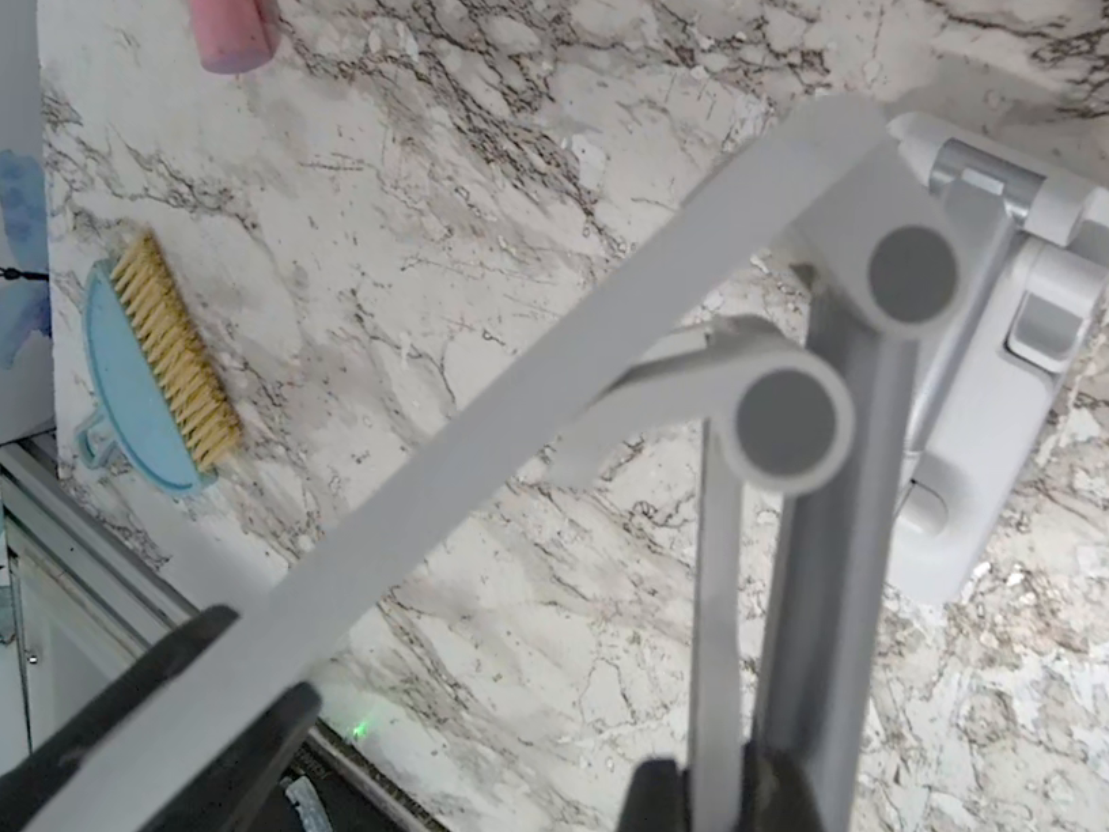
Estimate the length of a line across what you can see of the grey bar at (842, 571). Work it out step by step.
True size ≈ 1.1 cm
Edge pixels: (776, 562), (885, 577)
Size in the image = √((885 - 776)² + (577 - 562)²) = 110 px
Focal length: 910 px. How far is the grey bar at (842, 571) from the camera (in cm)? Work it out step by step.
Distance from the camera = focal length × true size / size in the image = 910 × 1.1 / 110 = 9.1 cm
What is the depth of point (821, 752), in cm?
9.1
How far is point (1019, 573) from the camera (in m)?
0.252
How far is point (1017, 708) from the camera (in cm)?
26.1
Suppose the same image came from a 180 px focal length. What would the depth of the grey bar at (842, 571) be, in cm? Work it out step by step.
Distance from the camera = focal length × true size / size in the image = 180 × 1.1 / 110 = 1.8 cm
